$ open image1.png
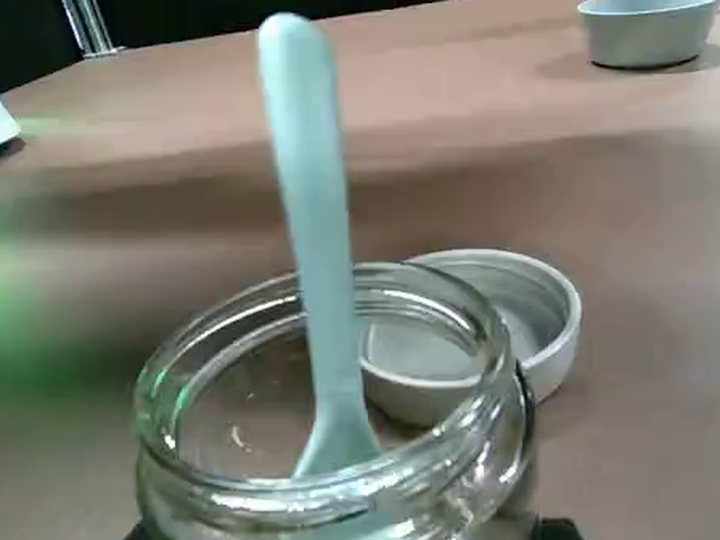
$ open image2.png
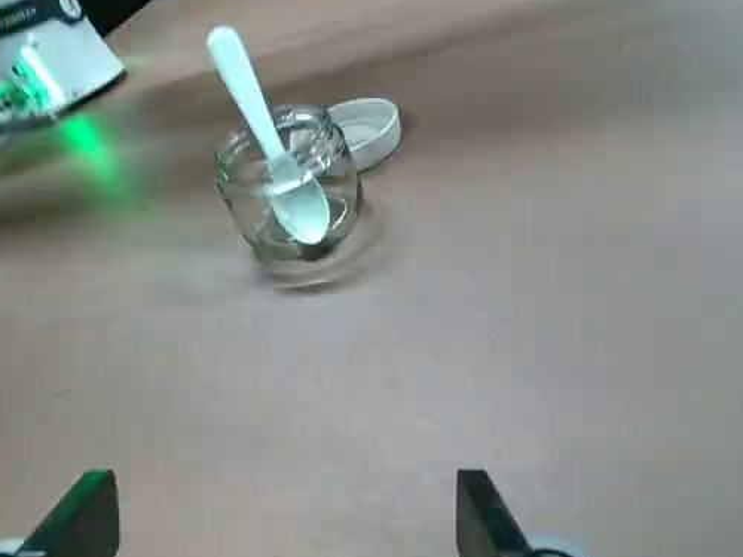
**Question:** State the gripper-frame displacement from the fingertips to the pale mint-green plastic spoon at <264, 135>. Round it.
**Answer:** 3 cm left, 11 cm up and 19 cm forward

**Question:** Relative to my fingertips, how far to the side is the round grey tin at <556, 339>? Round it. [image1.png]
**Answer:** 6 cm right

